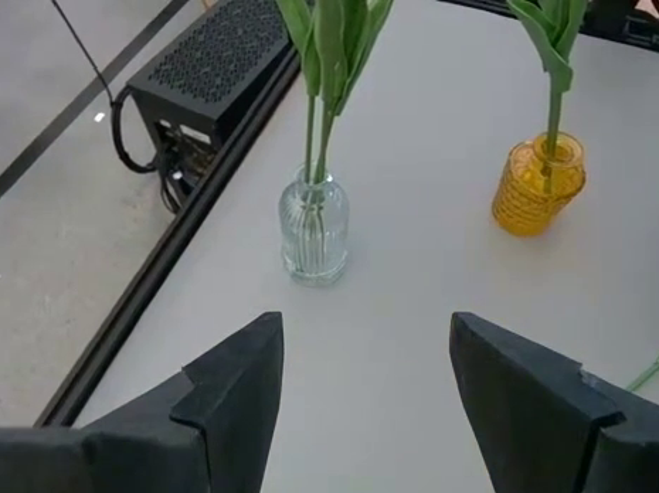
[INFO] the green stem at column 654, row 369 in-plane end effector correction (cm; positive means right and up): (+27.9, -17.6)
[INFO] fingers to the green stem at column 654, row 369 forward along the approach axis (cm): 25.5
